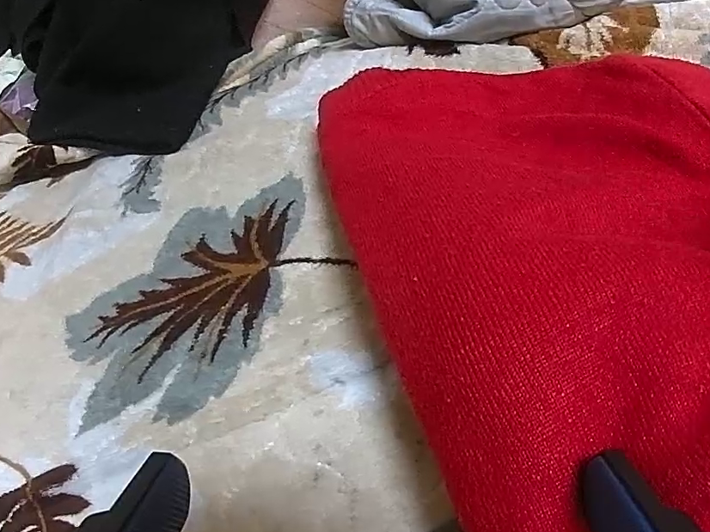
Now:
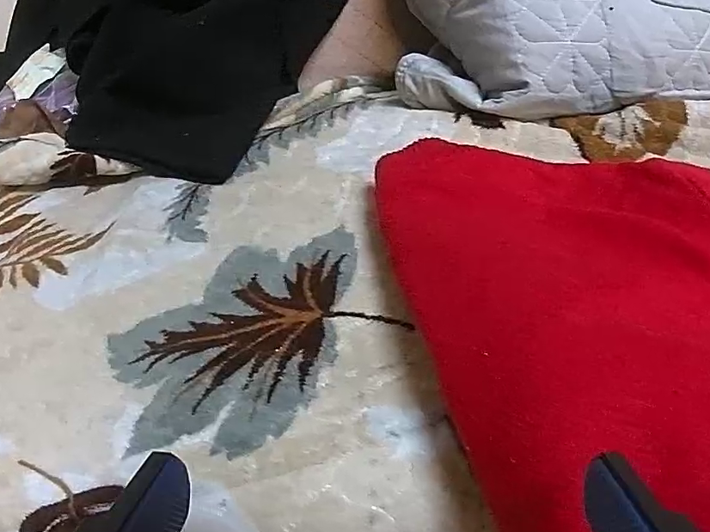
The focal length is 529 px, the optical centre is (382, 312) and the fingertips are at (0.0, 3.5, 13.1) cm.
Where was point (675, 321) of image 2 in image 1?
[641, 220]
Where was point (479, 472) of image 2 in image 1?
[424, 415]
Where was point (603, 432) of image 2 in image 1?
[557, 361]
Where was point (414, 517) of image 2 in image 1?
[364, 471]
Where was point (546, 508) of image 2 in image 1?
[498, 455]
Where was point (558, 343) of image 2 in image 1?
[509, 264]
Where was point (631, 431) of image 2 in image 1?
[589, 357]
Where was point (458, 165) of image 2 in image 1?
[402, 90]
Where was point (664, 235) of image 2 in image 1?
[631, 134]
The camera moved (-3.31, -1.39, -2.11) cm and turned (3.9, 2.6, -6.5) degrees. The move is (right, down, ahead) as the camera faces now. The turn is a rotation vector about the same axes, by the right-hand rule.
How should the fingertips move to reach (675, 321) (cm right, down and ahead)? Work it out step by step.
Same point in image 1: (641, 220)
Lens distortion: too large to triangulate
Depth by eye ≈ 17.8 cm
Right of the camera ≈ 11.1 cm
Down from the camera ≈ 0.3 cm
From the fingertips = (right, down, depth) - fingertips = (11.1, 0.3, 17.8) - (0.0, 3.5, 13.1) = (11.1, -3.2, 4.7) cm
Between the fingers? no
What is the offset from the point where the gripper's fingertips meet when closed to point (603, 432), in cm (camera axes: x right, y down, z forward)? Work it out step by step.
Same point in image 1: (557, 361)
Lens distortion: too large to triangulate
Depth by eye ≈ 14.4 cm
Right of the camera ≈ 6.5 cm
Down from the camera ≈ 3.6 cm
From the fingertips = (right, down, depth) - fingertips = (6.5, 3.6, 14.4) - (0.0, 3.5, 13.1) = (6.5, 0.1, 1.3) cm
Between the fingers? no
